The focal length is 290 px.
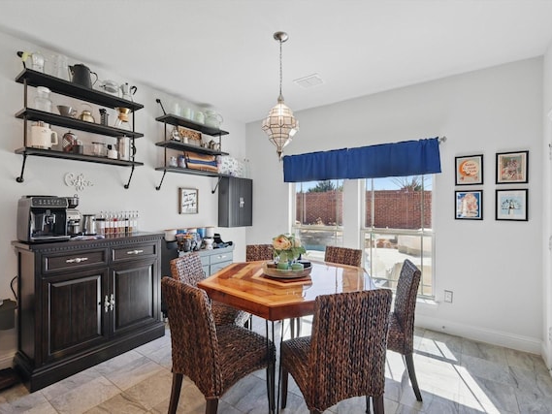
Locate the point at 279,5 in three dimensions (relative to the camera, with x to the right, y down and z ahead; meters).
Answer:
(0.03, -1.45, 2.07)

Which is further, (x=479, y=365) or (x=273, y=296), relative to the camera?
(x=479, y=365)

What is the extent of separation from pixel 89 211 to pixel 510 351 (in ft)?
14.4

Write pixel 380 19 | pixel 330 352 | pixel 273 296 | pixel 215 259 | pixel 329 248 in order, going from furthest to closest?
1. pixel 215 259
2. pixel 329 248
3. pixel 380 19
4. pixel 273 296
5. pixel 330 352

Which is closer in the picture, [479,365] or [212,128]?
[479,365]

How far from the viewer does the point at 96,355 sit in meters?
2.59

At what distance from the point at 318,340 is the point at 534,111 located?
3.04 meters

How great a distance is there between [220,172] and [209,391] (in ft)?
10.1

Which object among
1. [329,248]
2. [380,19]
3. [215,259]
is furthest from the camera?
[215,259]

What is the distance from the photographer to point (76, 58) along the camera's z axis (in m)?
2.86

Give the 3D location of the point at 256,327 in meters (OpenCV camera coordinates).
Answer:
(-0.22, 1.38, 3.32)

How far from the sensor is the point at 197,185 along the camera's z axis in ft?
13.7

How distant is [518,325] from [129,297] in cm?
381

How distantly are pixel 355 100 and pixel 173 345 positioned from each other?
11.3 ft

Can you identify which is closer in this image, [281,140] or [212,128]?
[281,140]

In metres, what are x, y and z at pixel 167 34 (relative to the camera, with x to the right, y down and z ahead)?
(-0.91, -1.45, 2.45)

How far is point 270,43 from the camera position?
8.32 feet

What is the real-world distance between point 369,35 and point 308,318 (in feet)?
10.2

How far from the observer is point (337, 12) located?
6.95 ft

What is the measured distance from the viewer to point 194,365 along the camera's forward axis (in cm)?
163

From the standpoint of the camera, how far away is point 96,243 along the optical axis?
259cm

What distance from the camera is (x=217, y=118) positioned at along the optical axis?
158 inches

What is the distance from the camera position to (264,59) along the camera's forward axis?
2.82 metres
